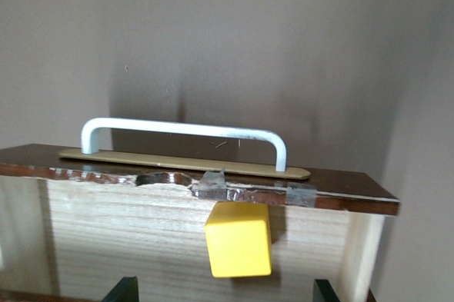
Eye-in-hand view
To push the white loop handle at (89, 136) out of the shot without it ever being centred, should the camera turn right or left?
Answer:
right
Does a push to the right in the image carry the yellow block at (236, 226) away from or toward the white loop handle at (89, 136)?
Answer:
away from
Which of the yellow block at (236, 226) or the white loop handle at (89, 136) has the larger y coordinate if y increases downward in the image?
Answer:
the yellow block
